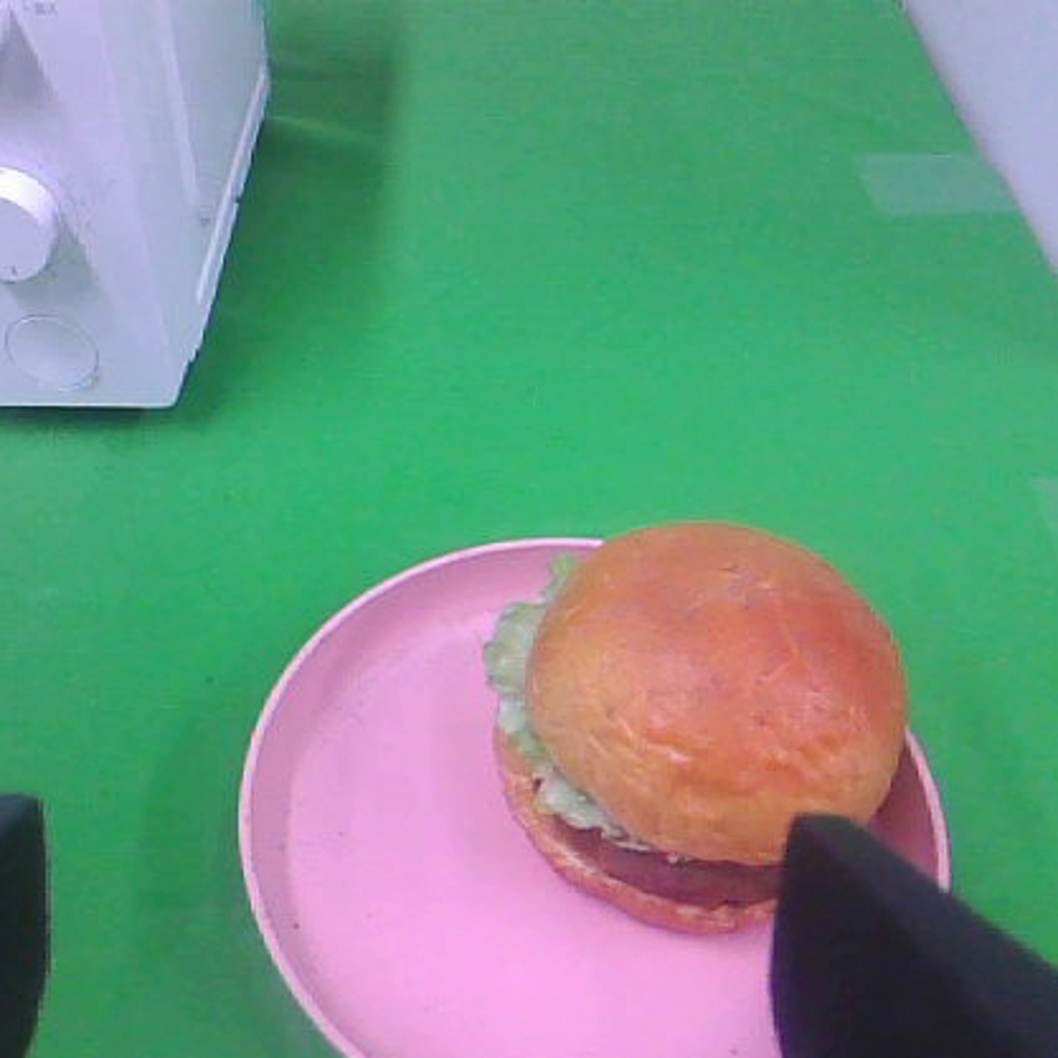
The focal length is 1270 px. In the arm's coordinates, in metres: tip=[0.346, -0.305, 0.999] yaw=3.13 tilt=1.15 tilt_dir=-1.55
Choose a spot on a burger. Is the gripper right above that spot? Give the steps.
Burger: pixel (706, 719)
Going straight down, the gripper lands: below the picture
Error right in the picture ≈ 0.063 m
Error up in the picture ≈ 0.132 m
Picture right, in the arm's axes = (cos(yaw), sin(yaw)) = (cos(3.13), sin(3.13)) = (-1.000, 0.012)
Picture up, in the arm's axes = (-sin(yaw), cos(yaw)) = (-0.012, -1.000)
Move = error right × picture right + error up × picture up = 0.063 × (-1.000, 0.012) + 0.132 × (-0.012, -1.000) = (-0.065, -0.131) m
Goal = tip + move = (0.346, -0.305) + (-0.065, -0.131) = (0.281, -0.436) m
Length of the move = √((-0.065)² + (-0.131)²) = 0.146 m
Lined up (within 0.02 m)? 0.146 ≥ 0.02, so no
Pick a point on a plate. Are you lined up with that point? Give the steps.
Plate: pixel (376, 889)
Going straight down, the gripper lands: below the picture
Error right in the picture ≈ -0.026 m
Error up in the picture ≈ 0.135 m
Picture right, in the arm's axes = (cos(yaw), sin(yaw)) = (cos(3.13), sin(3.13)) = (-1.000, 0.012)
Picture up, in the arm's axes = (-sin(yaw), cos(yaw)) = (-0.012, -1.000)
Move = error right × picture right + error up × picture up = -0.026 × (-1.000, 0.012) + 0.135 × (-0.012, -1.000) = (0.024, -0.135) m
Goal = tip + move = (0.346, -0.305) + (0.024, -0.135) = (0.370, -0.440) m
Length of the move = √(0.024² + (-0.135)²) = 0.137 m
Lined up (within 0.02 m)? 0.137 ≥ 0.02, so no
